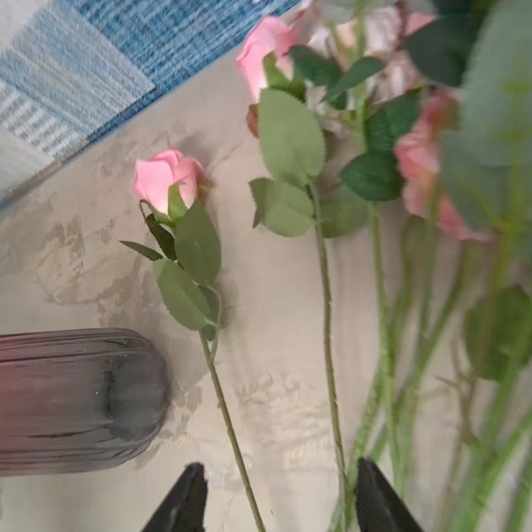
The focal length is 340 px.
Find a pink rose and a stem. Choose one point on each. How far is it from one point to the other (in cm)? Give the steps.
Pink rose: at (172, 167), depth ≈ 28.3 cm
Stem: at (210, 361), depth ≈ 25.8 cm
Difference in the image plane ≈ 15.0 cm
Depth difference = 28.3 - 25.8 = 2.5 cm
Total distance = √(difference in the image plane² + depth difference²) = √(15.0² + 2.5²) = 15.2 cm
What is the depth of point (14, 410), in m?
0.196
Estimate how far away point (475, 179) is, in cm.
12.9
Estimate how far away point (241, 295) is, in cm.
27.0
